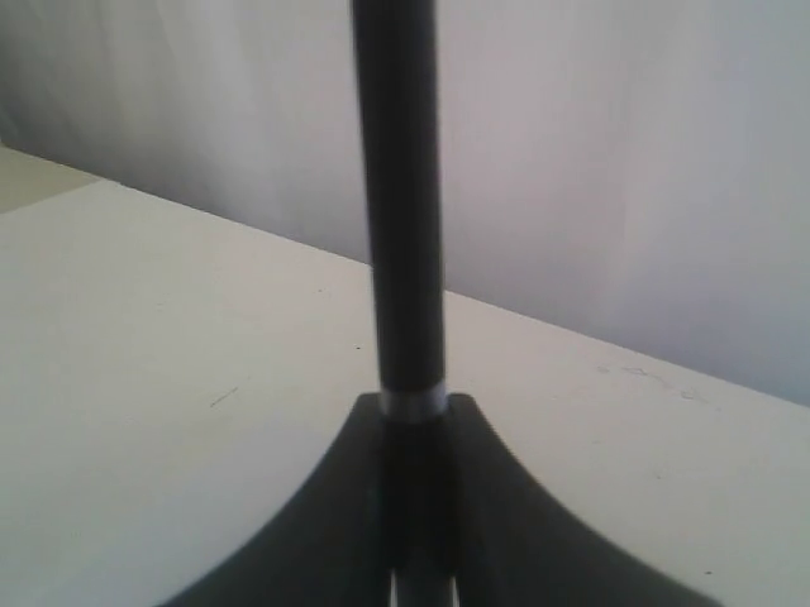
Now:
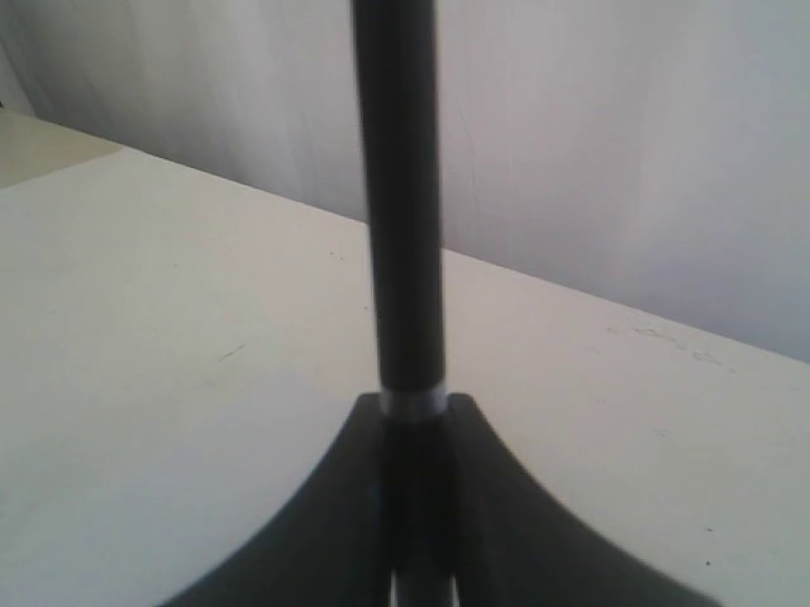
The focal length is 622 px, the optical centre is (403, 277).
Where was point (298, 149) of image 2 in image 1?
[281, 184]
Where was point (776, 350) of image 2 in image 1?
[758, 387]
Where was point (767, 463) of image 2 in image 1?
[760, 503]
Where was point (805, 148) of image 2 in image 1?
[783, 196]
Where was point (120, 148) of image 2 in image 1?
[96, 180]
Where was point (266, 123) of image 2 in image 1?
[248, 157]
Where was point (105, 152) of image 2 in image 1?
[81, 184]
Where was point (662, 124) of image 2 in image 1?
[645, 170]
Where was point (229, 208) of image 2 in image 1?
[213, 243]
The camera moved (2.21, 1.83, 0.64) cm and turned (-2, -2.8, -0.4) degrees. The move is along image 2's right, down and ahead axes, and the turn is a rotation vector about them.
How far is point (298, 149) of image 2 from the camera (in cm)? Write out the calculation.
Same point in image 1: (281, 184)
Lens distortion: small
With the camera's turn undone = (281, 184) rotated by (2, 2.8, 0.4) degrees = (312, 162)
Parallax in x = 312 - 298 = 14 px
Pixels from centre = 312 - 403 = -91 px
Depth = (focal length * move right - pixels from centre * move ahead) / parallax = (622 * 2.21 - (-91) * 0.64) / 14 = (1374.62 - (-58.24)) / 14 = 1432.86 / 14 = 102.3 cm
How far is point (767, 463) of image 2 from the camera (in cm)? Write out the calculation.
Same point in image 1: (760, 503)
Lens distortion: small
With the camera's turn undone = (760, 503) rotated by (2, 2.8, 0.4) degrees = (795, 488)
Parallax in x = 795 - 767 = 28 px
Pixels from centre = 795 - 403 = 392 px
Depth = (focal length * move right - pixels from centre * move ahead) / parallax = (622 * 2.21 - 392 * 0.64) / 28 = (1374.62 - 250.88) / 28 = 1123.74 / 28 = 40.1 cm
